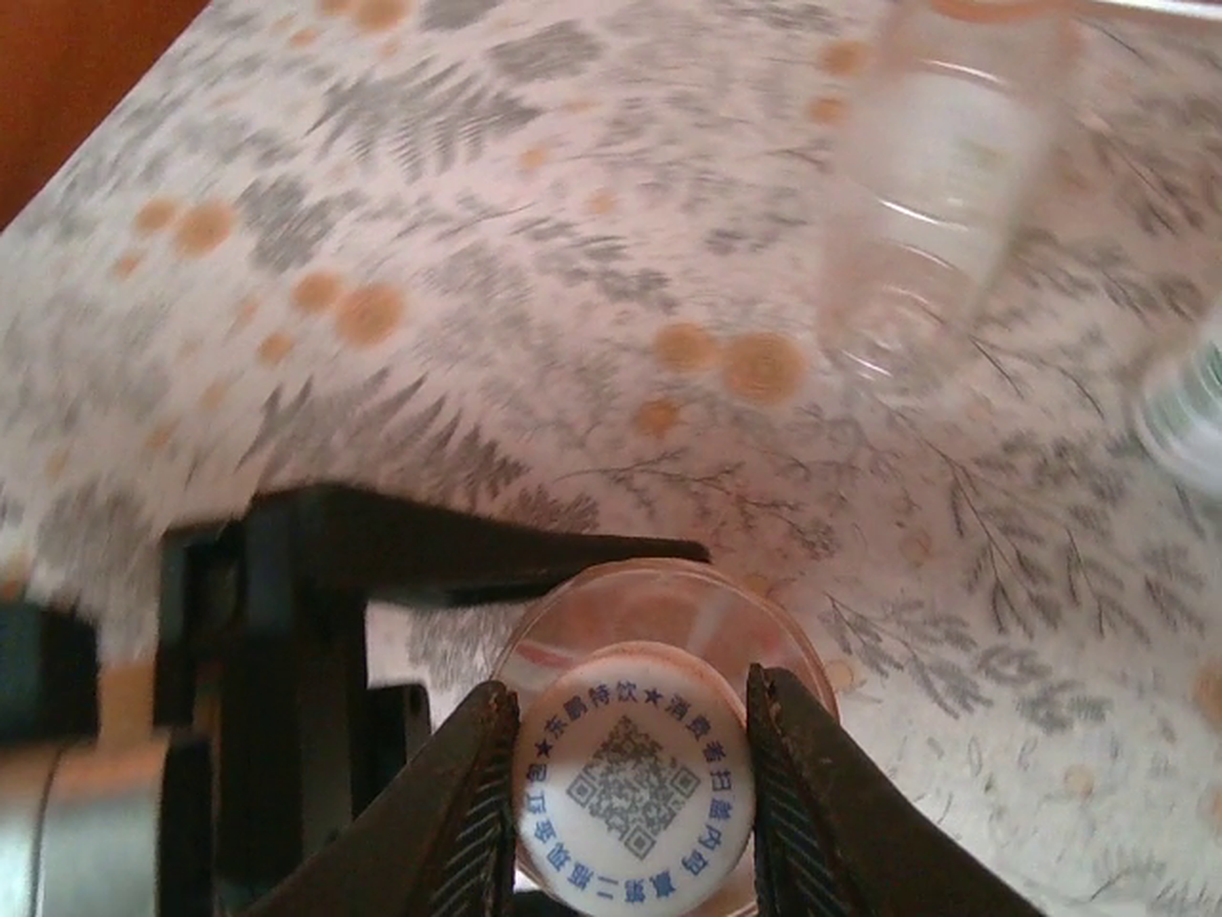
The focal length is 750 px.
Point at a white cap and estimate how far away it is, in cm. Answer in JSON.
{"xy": [634, 788], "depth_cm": 7.1}
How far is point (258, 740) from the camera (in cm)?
12.3
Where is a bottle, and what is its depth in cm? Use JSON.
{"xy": [1177, 405], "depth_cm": 27.2}
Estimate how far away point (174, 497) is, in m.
0.39
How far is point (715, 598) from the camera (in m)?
0.13
